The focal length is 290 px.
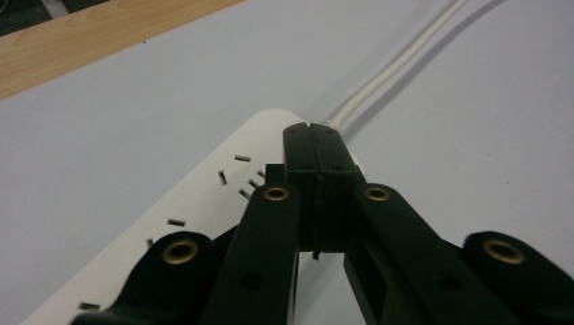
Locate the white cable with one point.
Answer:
(398, 61)

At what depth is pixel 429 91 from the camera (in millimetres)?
224

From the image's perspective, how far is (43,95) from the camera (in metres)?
0.192

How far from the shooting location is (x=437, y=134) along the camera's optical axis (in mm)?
203

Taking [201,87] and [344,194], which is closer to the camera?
[344,194]

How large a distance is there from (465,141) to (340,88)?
0.094m

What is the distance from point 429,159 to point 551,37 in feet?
0.666

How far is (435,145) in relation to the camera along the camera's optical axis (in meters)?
0.198

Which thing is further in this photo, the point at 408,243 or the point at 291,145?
the point at 291,145

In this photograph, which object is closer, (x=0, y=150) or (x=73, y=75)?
(x=0, y=150)

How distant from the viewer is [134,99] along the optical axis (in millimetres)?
198

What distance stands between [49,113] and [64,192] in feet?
0.200

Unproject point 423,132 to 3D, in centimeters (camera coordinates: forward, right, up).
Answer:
(20.3, 9.4, 2.1)

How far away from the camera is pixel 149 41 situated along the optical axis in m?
0.227

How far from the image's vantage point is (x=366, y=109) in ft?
0.690

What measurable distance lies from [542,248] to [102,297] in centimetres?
22.2

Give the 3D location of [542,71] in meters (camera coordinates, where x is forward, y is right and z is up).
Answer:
(0.245, 0.214, 0.077)

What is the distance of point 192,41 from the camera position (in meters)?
0.232
